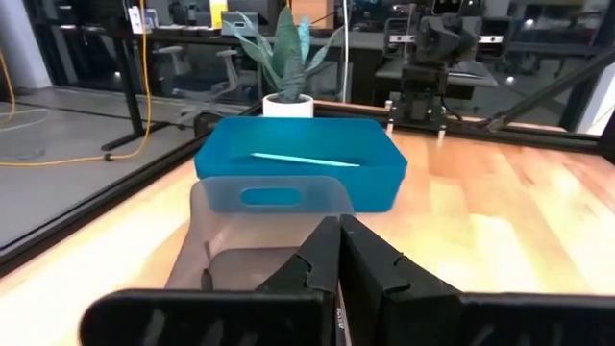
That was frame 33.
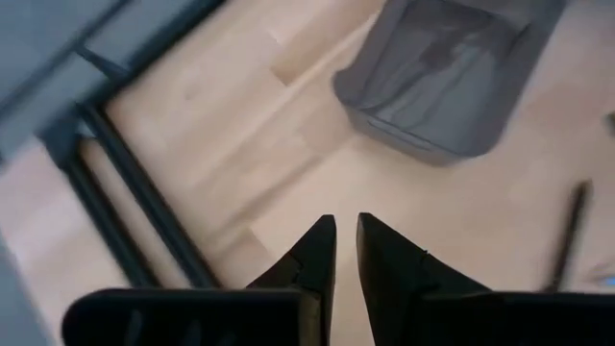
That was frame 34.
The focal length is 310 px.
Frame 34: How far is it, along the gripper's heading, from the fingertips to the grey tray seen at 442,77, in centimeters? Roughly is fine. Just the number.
25

